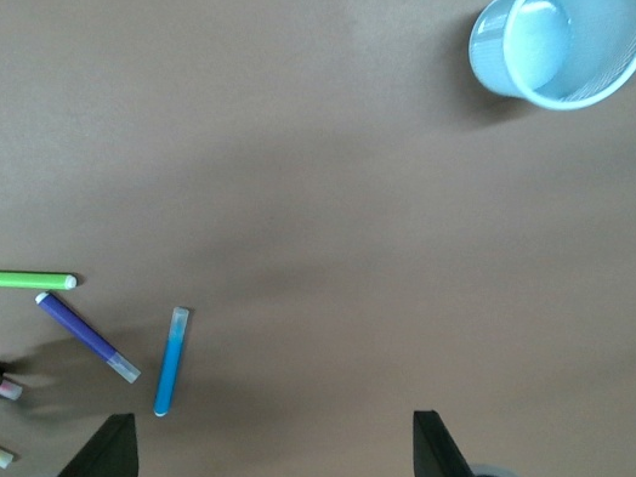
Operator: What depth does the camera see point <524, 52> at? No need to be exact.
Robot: Looks like 38 centimetres.
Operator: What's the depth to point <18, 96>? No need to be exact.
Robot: Point <18, 96> sits about 42 centimetres away.
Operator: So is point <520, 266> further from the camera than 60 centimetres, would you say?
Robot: Nope.
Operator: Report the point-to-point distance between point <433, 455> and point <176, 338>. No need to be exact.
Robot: 40 centimetres or so.
